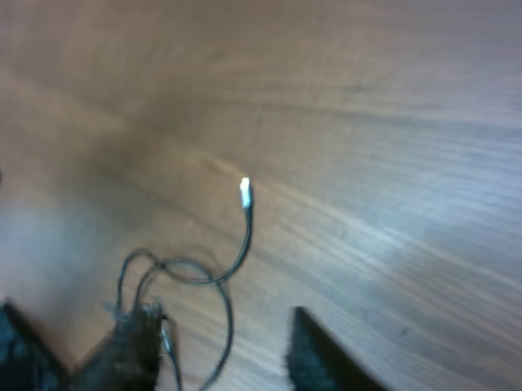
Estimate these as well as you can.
1. In the left-right direction, how far is the silver-tipped connector at (246,191) from the fingers? Roughly is fine.
right: 17 mm
2. How far must the jaws travel forward to reach the level of the silver-tipped connector at (246,191)? Roughly is fine.
293 mm
